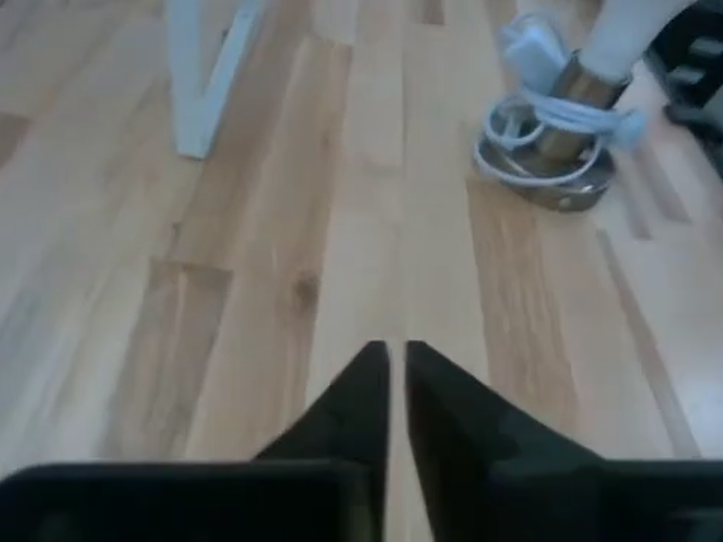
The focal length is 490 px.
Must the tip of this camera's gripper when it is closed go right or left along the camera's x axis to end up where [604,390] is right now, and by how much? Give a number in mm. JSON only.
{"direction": "right", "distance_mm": 115}

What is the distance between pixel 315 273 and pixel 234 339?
57mm

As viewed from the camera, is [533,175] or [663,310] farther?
[533,175]

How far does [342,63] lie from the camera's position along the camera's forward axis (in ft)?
1.323

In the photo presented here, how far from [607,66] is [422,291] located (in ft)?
0.600

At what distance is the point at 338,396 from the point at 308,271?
0.605ft

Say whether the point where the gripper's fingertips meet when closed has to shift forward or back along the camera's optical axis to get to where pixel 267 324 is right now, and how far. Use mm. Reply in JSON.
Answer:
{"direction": "forward", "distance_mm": 124}

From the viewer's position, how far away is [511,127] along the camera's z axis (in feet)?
1.130

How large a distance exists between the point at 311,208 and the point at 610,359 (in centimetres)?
18.7

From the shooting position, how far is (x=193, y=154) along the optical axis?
0.290 m

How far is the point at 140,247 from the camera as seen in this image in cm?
24.6

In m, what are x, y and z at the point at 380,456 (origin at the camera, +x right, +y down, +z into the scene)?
(0.002, 0.024, 0.062)

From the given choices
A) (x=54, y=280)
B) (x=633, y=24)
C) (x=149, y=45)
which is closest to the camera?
(x=54, y=280)

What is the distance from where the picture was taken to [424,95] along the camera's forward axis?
398 mm

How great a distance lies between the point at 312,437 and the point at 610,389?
23.3 cm

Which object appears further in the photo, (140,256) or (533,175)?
(533,175)

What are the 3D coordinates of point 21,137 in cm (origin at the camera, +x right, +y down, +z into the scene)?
(-19.5, -7.7, 27.6)

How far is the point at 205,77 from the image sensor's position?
26.7 centimetres

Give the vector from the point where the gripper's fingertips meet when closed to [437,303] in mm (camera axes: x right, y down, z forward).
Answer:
(32, -3, 153)

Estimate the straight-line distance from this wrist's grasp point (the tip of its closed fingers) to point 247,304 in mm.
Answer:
144

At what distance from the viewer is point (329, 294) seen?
0.252 m

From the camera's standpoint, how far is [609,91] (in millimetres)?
307

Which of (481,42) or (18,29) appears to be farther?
(481,42)

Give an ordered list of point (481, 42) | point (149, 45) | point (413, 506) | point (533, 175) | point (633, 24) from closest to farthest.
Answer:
1. point (413, 506)
2. point (633, 24)
3. point (533, 175)
4. point (149, 45)
5. point (481, 42)

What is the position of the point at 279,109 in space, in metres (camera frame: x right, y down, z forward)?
(-0.058, -0.114, 0.346)

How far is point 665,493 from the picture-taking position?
0.116 feet
